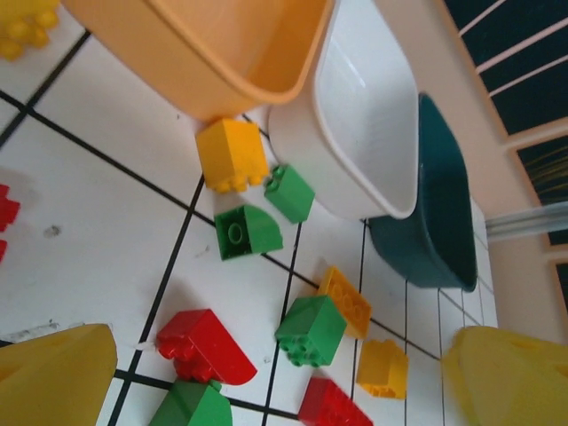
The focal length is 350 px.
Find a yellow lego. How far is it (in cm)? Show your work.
Location: (229, 145)
Endpoints: (200, 162), (262, 148)
Size in pixels = sqrt((262 - 200)^2 + (162 - 148)^2) = 64 px
Real size ≈ 4.3 cm
Depth = focal length * real size / size in pixels = 350 * 4.3 / 64 = 23.5 cm
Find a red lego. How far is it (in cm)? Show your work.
Location: (193, 339)
Endpoints: (174, 316), (224, 383)
Size in pixels = sqrt((224 - 174)^2 + (383 - 316)^2) = 84 px
Real size ≈ 4.5 cm
Depth = focal length * real size / size in pixels = 350 * 4.5 / 84 = 18.8 cm
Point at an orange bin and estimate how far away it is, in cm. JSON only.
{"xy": [180, 40], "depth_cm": 17.9}
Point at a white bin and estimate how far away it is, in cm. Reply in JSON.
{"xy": [348, 133], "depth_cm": 40.9}
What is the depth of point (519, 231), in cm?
79.5
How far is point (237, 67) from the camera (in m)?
0.287
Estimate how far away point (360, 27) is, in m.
0.403
